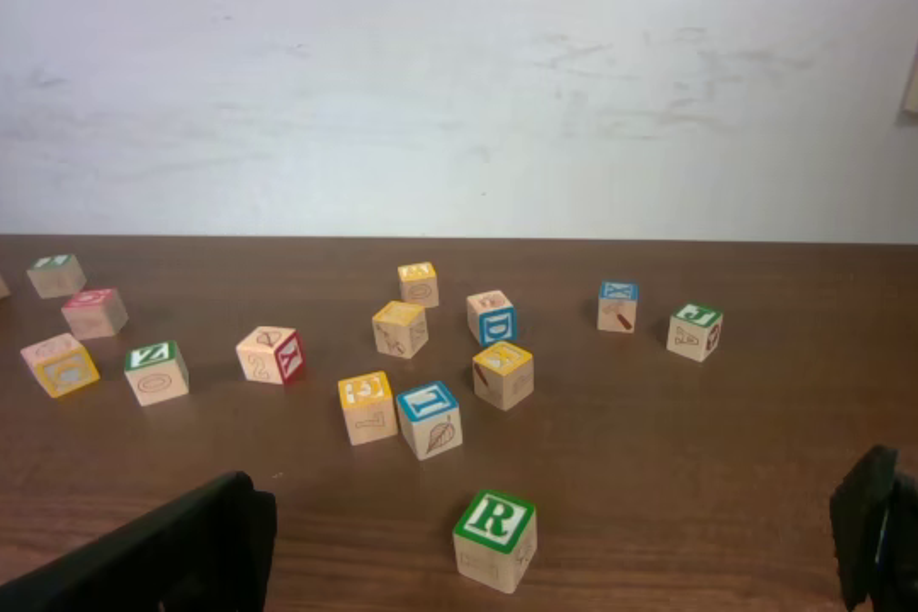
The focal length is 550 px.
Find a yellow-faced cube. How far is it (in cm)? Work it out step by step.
Pixel: (55, 357)
Edges: (50, 339), (70, 390)
Size in pixels = √((70 - 50)² + (390 - 339)²) = 55 px
True size ≈ 3.9 cm
Depth = focal length × true size / size in pixels = 550 × 3.9 / 55 = 39.0 cm
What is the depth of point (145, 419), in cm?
37.2
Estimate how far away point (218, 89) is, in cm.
56.8
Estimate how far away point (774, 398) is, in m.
0.380
